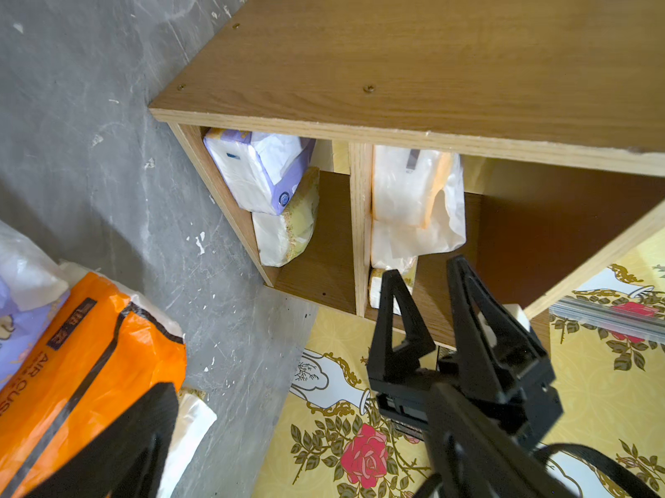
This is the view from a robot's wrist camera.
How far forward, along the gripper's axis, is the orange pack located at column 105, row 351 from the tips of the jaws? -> approximately 0.044 meters
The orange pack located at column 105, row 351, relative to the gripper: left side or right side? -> left
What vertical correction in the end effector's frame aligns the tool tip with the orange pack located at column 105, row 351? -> down by 0.026 meters
